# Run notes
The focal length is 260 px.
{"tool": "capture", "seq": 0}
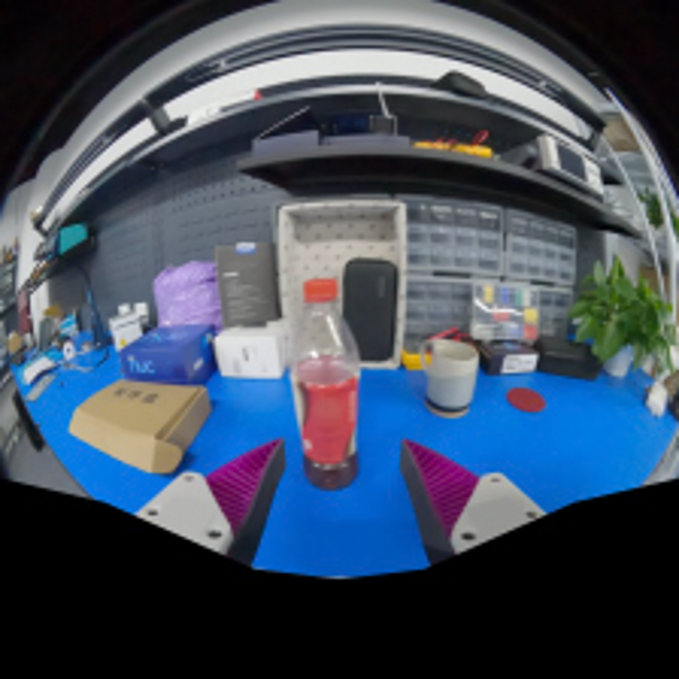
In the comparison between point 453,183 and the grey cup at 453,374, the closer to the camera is the grey cup at 453,374.
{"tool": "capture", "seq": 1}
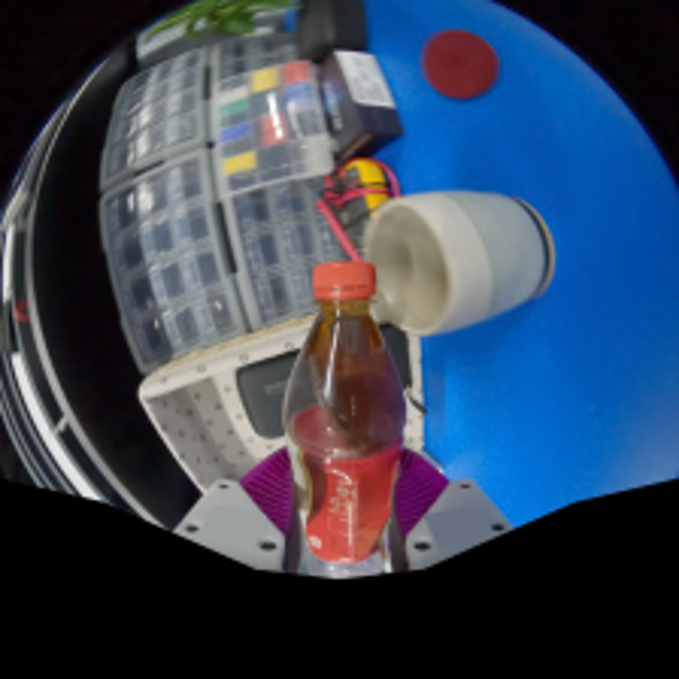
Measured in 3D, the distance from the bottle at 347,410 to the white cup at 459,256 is eight centimetres.
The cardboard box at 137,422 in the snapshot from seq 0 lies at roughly twenty-seven centimetres from the camera.
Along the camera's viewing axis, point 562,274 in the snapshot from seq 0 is fifty-two centimetres out.
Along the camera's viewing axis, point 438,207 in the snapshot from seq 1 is ten centimetres out.
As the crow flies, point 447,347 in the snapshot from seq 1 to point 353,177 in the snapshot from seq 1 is twenty-two centimetres.
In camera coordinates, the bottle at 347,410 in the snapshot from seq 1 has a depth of nine centimetres.
